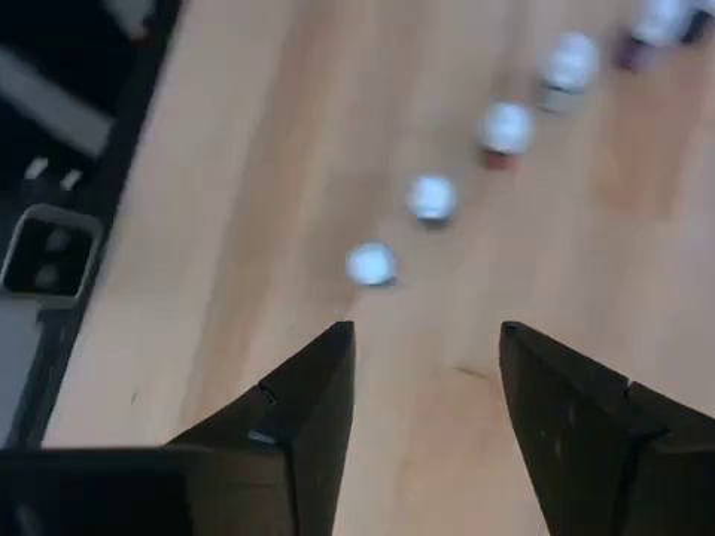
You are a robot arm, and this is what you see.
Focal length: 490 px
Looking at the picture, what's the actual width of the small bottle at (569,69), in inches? Around 0.8 inches.
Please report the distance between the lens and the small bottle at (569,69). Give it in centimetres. Around 19.9 centimetres.
